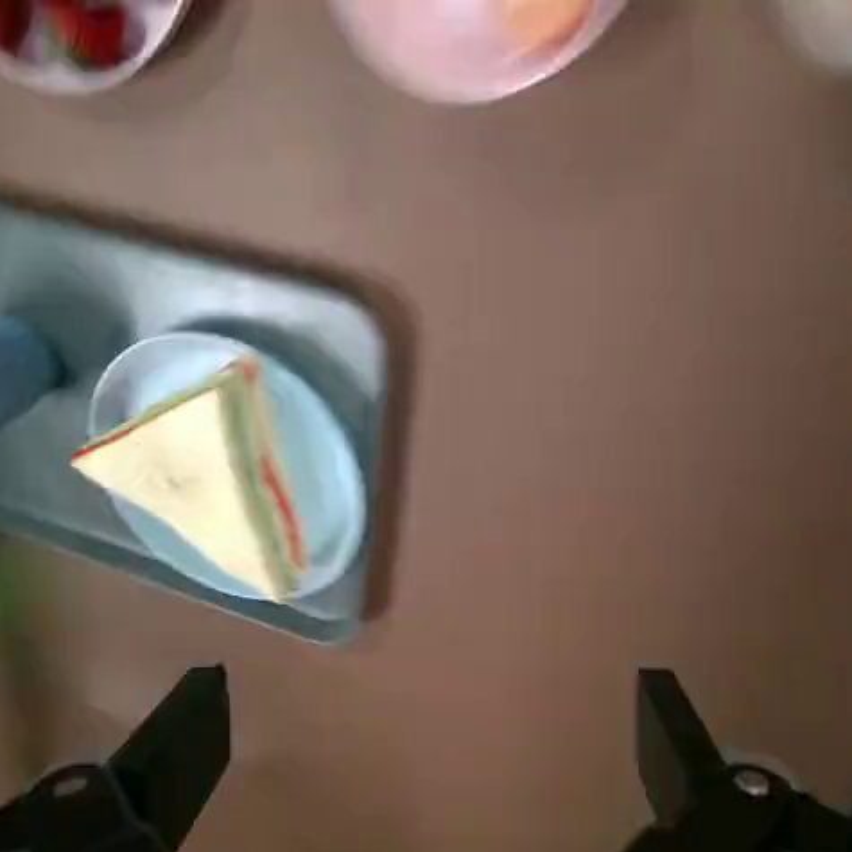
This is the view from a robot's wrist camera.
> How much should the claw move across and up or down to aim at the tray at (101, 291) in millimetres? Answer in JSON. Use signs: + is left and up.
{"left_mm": 213, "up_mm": 108}
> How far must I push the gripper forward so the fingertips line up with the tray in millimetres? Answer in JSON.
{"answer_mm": 264}
